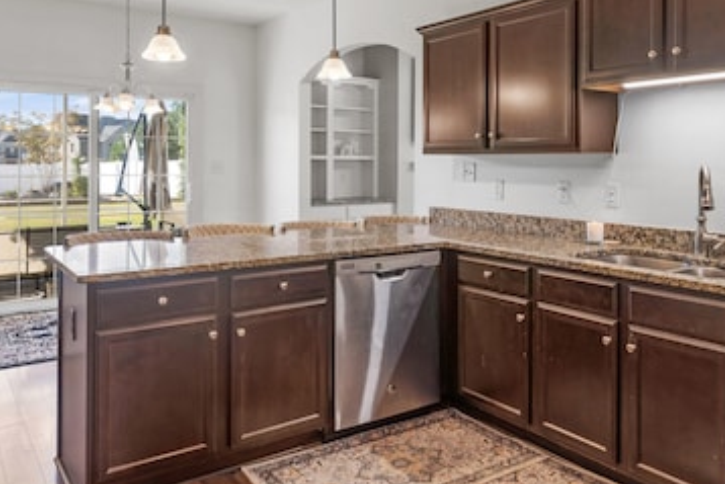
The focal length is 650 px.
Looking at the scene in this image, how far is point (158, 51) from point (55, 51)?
3.64 meters

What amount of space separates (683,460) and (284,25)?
5501 mm

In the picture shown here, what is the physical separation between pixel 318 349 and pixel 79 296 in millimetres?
1059

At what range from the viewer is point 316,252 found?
3143mm

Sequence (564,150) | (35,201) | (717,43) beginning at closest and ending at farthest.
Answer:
(717,43)
(564,150)
(35,201)

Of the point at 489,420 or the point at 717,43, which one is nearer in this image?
the point at 717,43

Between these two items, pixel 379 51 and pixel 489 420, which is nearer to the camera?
pixel 489 420

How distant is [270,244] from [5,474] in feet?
4.87

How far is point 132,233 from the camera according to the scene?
4.07m

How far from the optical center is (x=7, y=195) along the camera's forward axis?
20.0 ft

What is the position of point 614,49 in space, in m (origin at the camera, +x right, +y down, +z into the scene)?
(1.18, -0.89, 2.87)

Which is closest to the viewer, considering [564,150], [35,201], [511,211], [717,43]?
[717,43]

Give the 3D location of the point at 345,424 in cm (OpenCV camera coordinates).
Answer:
(-7, 87, 330)

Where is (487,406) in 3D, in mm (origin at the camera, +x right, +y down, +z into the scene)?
(641, 820, 3376)

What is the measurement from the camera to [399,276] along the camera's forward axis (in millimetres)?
3368

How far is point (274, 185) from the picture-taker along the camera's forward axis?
6919mm

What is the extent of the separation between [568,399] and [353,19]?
3772 mm

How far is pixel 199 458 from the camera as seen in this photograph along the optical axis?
292cm

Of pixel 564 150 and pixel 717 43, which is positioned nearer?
pixel 717 43

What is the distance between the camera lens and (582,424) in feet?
9.32

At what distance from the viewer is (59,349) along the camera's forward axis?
306 cm

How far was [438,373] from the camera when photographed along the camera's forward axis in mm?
3595

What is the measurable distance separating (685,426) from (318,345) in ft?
5.26
